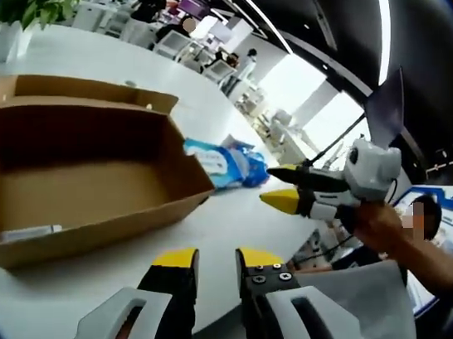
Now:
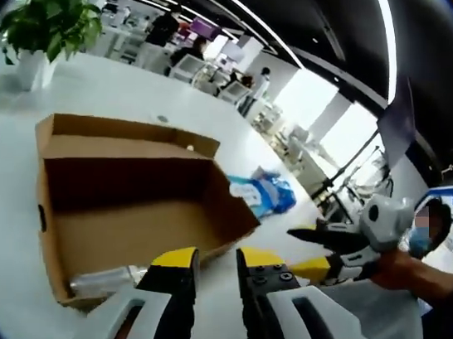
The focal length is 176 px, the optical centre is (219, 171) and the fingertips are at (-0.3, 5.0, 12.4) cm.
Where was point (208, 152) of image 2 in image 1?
[165, 109]
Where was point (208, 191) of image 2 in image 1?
[162, 151]
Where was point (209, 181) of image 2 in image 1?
[162, 139]
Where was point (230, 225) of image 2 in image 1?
[182, 189]
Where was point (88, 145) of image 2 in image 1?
[43, 100]
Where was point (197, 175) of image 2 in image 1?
[151, 133]
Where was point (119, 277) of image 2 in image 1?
[43, 233]
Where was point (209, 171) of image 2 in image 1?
[162, 127]
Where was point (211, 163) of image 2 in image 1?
[165, 119]
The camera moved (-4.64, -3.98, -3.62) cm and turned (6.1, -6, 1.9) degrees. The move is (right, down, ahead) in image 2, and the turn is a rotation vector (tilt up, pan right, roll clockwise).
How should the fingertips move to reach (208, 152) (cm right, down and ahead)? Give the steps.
Match in image 1: (165, 109)
Lens distortion: too large to triangulate
Estimated depth ≈ 35.0 cm
Right of the camera = (x - centre x) × depth / focal length = (208 - 219) × 35.0 / 176 = -2.2 cm
Down from the camera = (y - centre y) × depth / focal length = (152 - 171) × 35.0 / 176 = -3.8 cm
From the fingertips = (right, down, depth) - fingertips = (-2.2, -3.8, 35.0) - (-0.3, 5.0, 12.4) = (-1.9, -8.8, 22.6) cm
Between the fingers? no
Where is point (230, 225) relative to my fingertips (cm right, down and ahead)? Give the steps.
Match in image 1: (182, 189)
Lens distortion: small
Without the rotation = (182, 189) rotated by (-6.1, 6, -1.9) degrees = (201, 209)
Parallax in x = 201 - 230 = -29 px
Pixels from centre = 201 - 219 = -18 px
Depth = (focal length × move right - pixels from centre × move ahead) / parallax = (176 × (-4.64) - (-18) × (-3.62)) / (-29) = (-816.64 - 65.16) / (-29) = -881.8 / (-29) = 30.4 cm
Right of the camera ≈ 1.9 cm
Down from the camera ≈ 9.7 cm
From the fingertips = (right, down, depth) - fingertips = (1.9, 9.7, 30.4) - (-0.3, 5.0, 12.4) = (2.2, 4.7, 18.0) cm
Between the fingers? no
